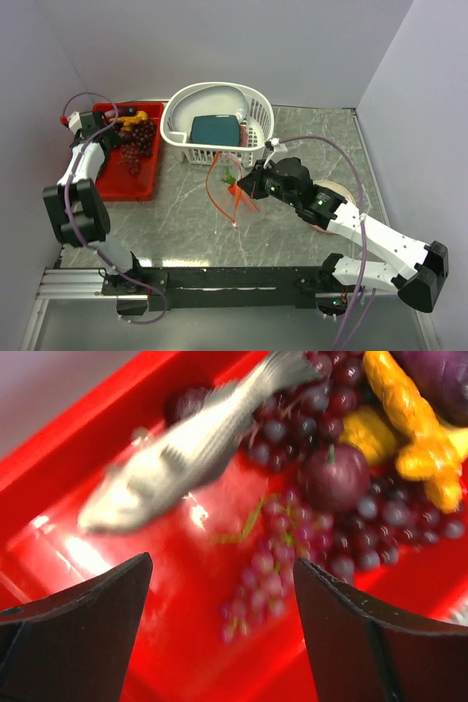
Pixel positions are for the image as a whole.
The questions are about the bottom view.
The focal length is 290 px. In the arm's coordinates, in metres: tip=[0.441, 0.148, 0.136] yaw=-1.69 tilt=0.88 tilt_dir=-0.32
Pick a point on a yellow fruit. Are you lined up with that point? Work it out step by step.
Yellow fruit: pixel (423, 450)
Spot straight below the gripper: (198, 544)
Gap right in the picture: about 0.143 m
Gap up in the picture: about 0.071 m
Picture right, in the arm's axes = (cos(yaw), sin(yaw)) = (cos(-1.69), sin(-1.69)) = (-0.119, -0.993)
Picture up, in the arm's axes = (-sin(yaw), cos(yaw)) = (0.993, -0.119)
Move = gap right * picture right + gap up * picture up = 0.143 * (-0.119, -0.993) + 0.071 * (0.993, -0.119) = (0.053, -0.150) m
Goal = tip + move = (0.441, 0.148) + (0.053, -0.150) = (0.494, -0.002) m
Length of the move = sqrt(0.053^2 + (-0.150)^2) = 0.159 m
Lined up (within 0.02 m)? 0.159 >= 0.02, so no
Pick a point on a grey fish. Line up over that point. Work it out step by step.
Grey fish: pixel (183, 453)
Spot straight below the gripper: (198, 544)
Gap right in the picture: about -0.018 m
Gap up in the picture: about 0.064 m
Picture right, in the arm's axes = (cos(yaw), sin(yaw)) = (cos(-1.69), sin(-1.69)) = (-0.119, -0.993)
Picture up, in the arm's axes = (-sin(yaw), cos(yaw)) = (0.993, -0.119)
Move = gap right * picture right + gap up * picture up = -0.018 * (-0.119, -0.993) + 0.064 * (0.993, -0.119) = (0.066, 0.010) m
Goal = tip + move = (0.441, 0.148) + (0.066, 0.010) = (0.507, 0.158) m
Length of the move = sqrt(0.066^2 + 0.010^2) = 0.067 m
Already lined up (within 0.02 m)? 0.067 >= 0.02, so no
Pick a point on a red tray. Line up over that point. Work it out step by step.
Red tray: pixel (183, 614)
Spot straight below the gripper: (198, 544)
Gap right in the picture: about -0.013 m
Gap up in the picture: about -0.066 m
Picture right, in the arm's axes = (cos(yaw), sin(yaw)) = (cos(-1.69), sin(-1.69)) = (-0.119, -0.993)
Picture up, in the arm's axes = (-sin(yaw), cos(yaw)) = (0.993, -0.119)
Move = gap right * picture right + gap up * picture up = -0.013 * (-0.119, -0.993) + (-0.066) * (0.993, -0.119) = (-0.064, 0.021) m
Goal = tip + move = (0.441, 0.148) + (-0.064, 0.021) = (0.377, 0.169) m
Length of the move = sqrt((-0.064)^2 + 0.021^2) = 0.067 m
Already lined up (within 0.02 m)? 0.067 >= 0.02, so no
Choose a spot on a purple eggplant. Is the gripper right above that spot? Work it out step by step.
Purple eggplant: pixel (439, 373)
Spot straight below the gripper: (198, 544)
Gap right in the picture: about 0.170 m
Gap up in the picture: about 0.134 m
Picture right, in the arm's axes = (cos(yaw), sin(yaw)) = (cos(-1.69), sin(-1.69)) = (-0.119, -0.993)
Picture up, in the arm's axes = (-sin(yaw), cos(yaw)) = (0.993, -0.119)
Move = gap right * picture right + gap up * picture up = 0.170 * (-0.119, -0.993) + 0.134 * (0.993, -0.119) = (0.113, -0.185) m
Goal = tip + move = (0.441, 0.148) + (0.113, -0.185) = (0.554, -0.037) m
Length of the move = sqrt(0.113^2 + (-0.185)^2) = 0.217 m
Lined up (within 0.02 m)? 0.217 >= 0.02, so no
